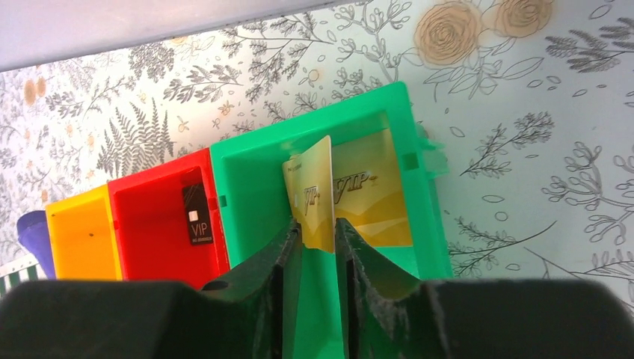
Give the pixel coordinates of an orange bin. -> <75, 239>
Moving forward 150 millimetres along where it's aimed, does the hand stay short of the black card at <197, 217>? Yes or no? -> no
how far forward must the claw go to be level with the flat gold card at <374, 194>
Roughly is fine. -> 40 millimetres
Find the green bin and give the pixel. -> <247, 179>
